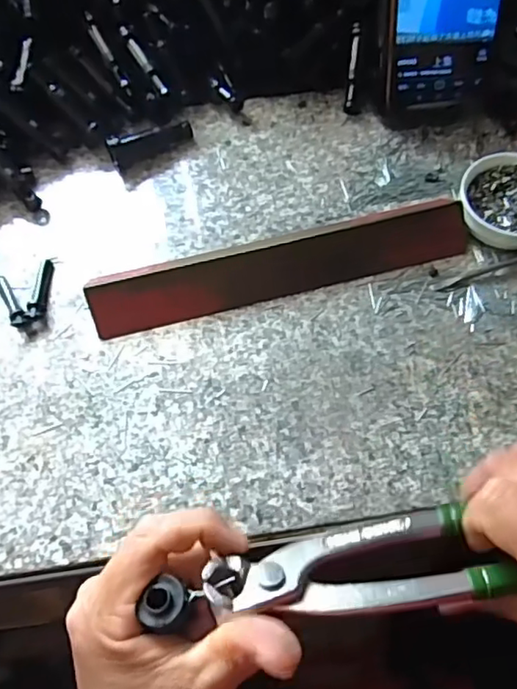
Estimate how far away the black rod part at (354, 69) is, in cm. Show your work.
Edges: (354, 23), (352, 116)
Actual size ~ 7.4 cm
Apparent size = sqrt((354 - 352)**2 + (116 - 23)**2) = 93 px
Focal length ~ 590 px
Distance = focal length * actual size / apparent size = 590 * 7.4 / 93 = 46.9 cm
